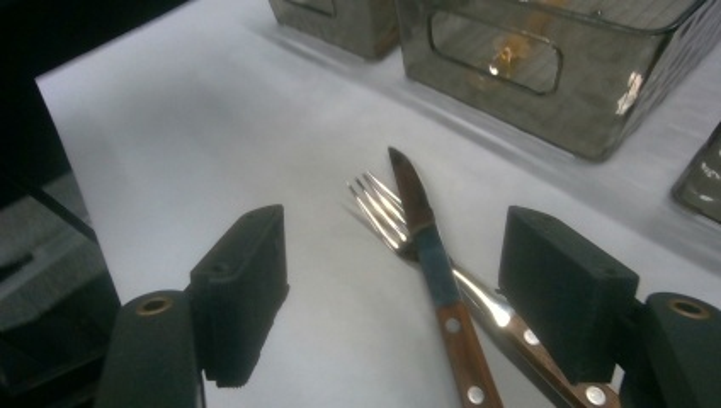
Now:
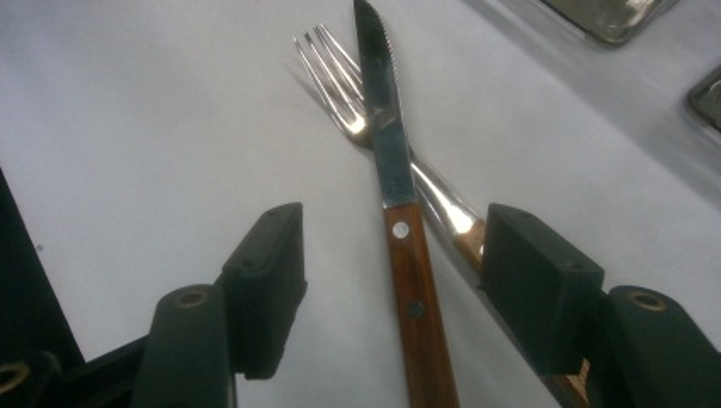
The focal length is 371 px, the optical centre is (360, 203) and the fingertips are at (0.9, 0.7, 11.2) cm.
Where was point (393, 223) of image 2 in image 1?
[445, 320]
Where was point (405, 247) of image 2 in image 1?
[459, 340]
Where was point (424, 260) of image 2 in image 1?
[477, 350]
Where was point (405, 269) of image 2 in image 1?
[461, 358]
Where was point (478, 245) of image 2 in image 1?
[521, 332]
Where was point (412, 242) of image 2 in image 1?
[464, 335]
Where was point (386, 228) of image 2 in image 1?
[440, 325]
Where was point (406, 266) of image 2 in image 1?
[462, 356]
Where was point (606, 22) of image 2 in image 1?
[587, 145]
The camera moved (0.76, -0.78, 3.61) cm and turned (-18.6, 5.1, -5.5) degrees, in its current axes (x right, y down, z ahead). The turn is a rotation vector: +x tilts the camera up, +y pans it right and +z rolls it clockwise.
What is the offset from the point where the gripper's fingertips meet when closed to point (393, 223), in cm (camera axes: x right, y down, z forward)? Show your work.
Same point in image 1: (445, 320)
Lens distortion: small
With the camera's turn undone = (445, 320) rotated by (18.6, -5.1, 5.5) degrees = (402, 201)
Parallax in y = 201 - 223 = -22 px
Pixels from centre = 201 - 203 = -2 px
Depth = (focal length * move down - pixels from centre * move ahead) / parallax = (371 * (-0.78) - (-2) * 3.61) / (-22) = (-289.38 - (-7.22)) / (-22) = -282.16 / (-22) = 12.8 cm
Right of the camera = (x - centre x) * depth / focal length = (393 - 360) * 12.8 / 371 = 1.1 cm
Down from the camera = (y - centre y) * depth / focal length = (223 - 203) * 12.8 / 371 = 0.7 cm
From the fingertips = (right, down, depth) - fingertips = (1.1, 0.7, 12.8) - (0.9, 0.7, 11.2) = (0.2, 0.0, 1.6) cm
If I closed now, would that point be between the fingertips? maybe
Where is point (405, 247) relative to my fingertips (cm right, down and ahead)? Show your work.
Same point in image 1: (459, 340)
Lens distortion: small
With the camera's turn undone = (459, 340) rotated by (18.6, -5.1, 5.5) degrees = (412, 219)
Parallax in y = 219 - 247 = -28 px
Pixels from centre = 219 - 203 = 16 px
Depth = (focal length * move down - pixels from centre * move ahead) / parallax = (371 * (-0.78) - 16 * 3.61) / (-28) = (-289.38 - 57.76) / (-28) = -347.14 / (-28) = 12.4 cm
Right of the camera = (x - centre x) * depth / focal length = (405 - 360) * 12.4 / 371 = 1.5 cm
Down from the camera = (y - centre y) * depth / focal length = (247 - 203) * 12.4 / 371 = 1.5 cm
From the fingertips = (right, down, depth) - fingertips = (1.5, 1.5, 12.4) - (0.9, 0.7, 11.2) = (0.6, 0.8, 1.2) cm
If I closed now, would that point be between the fingertips? maybe
